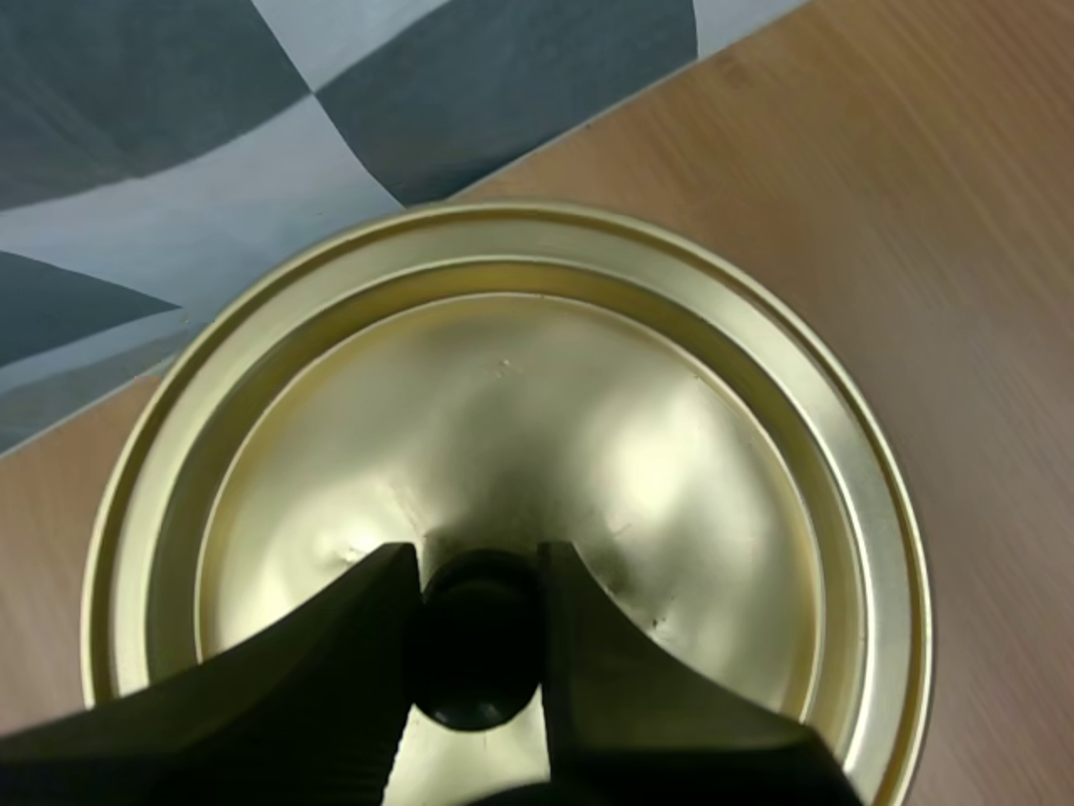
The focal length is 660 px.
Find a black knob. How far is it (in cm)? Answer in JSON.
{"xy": [477, 647], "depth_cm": 11.3}
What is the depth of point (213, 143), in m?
0.235
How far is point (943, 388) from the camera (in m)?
0.269
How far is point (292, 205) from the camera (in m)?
0.286
